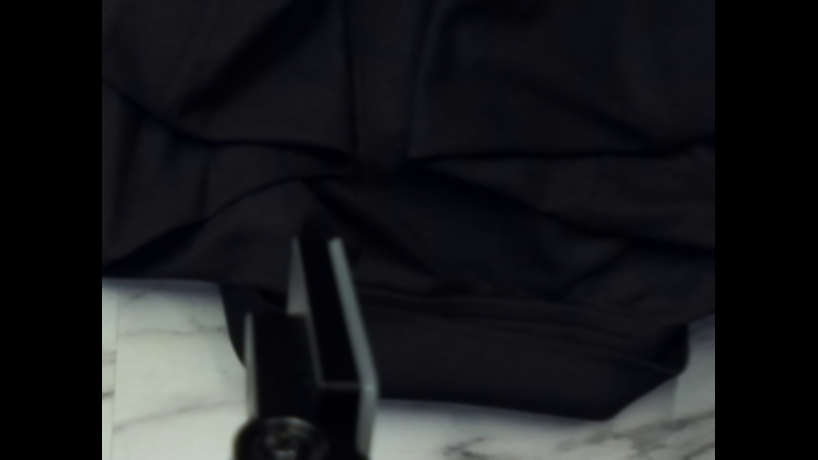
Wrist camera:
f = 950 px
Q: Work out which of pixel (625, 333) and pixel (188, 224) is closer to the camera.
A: pixel (188, 224)
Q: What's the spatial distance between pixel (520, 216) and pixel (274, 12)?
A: 5.1 in
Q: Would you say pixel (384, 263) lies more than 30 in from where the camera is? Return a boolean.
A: false
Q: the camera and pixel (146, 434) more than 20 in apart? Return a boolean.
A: false
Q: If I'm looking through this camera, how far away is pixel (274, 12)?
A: 14.0 in
